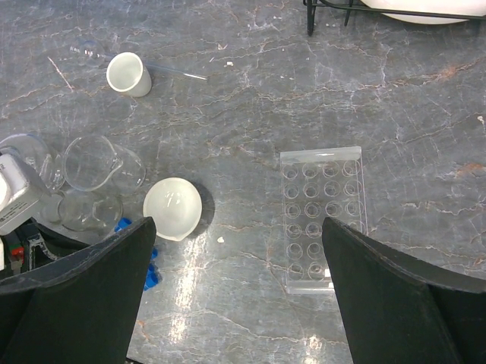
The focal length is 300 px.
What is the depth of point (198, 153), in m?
0.34
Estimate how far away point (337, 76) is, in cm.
32.1
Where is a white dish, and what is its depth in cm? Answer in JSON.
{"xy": [172, 202], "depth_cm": 32.2}
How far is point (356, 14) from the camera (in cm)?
32.6
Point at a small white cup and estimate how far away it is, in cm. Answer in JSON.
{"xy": [127, 73], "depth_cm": 34.1}
